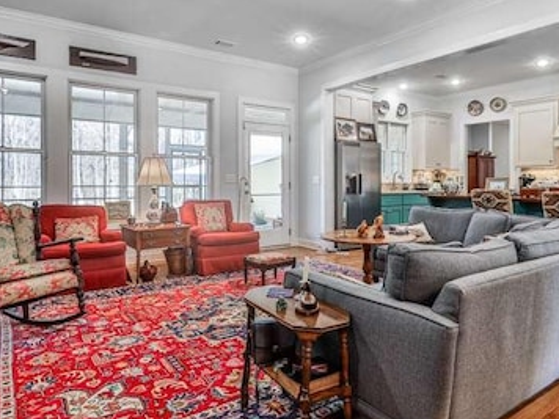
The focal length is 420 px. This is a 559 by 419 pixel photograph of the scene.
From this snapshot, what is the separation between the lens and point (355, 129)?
22.7ft

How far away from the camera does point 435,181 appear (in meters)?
8.50

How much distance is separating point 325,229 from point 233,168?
1.66m

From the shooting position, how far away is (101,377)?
2434 mm

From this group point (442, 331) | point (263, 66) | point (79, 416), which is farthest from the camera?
point (263, 66)

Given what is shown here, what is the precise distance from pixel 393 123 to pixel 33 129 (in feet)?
19.7

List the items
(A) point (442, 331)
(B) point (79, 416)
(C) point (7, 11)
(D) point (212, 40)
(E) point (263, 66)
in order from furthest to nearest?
(E) point (263, 66) > (D) point (212, 40) > (C) point (7, 11) > (B) point (79, 416) > (A) point (442, 331)

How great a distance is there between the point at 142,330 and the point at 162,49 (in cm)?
378

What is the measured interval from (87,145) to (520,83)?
7291mm

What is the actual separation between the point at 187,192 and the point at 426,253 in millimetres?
4550

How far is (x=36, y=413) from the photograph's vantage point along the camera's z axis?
6.85ft

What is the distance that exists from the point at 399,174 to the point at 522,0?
182 inches

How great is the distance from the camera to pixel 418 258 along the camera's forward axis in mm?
1730

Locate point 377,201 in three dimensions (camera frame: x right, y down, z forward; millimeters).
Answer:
(1590, -181, 7059)

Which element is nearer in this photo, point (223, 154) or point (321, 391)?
point (321, 391)

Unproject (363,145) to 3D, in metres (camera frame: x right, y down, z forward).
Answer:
(1.33, -1.08, 6.79)

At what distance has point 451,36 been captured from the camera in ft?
14.3

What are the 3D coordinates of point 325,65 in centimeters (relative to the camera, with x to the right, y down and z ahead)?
(68, -221, 617)

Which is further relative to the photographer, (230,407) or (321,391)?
(230,407)

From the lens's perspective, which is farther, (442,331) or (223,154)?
(223,154)

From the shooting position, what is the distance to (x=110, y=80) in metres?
5.00

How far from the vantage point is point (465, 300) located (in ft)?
5.28

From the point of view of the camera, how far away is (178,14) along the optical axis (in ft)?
14.4
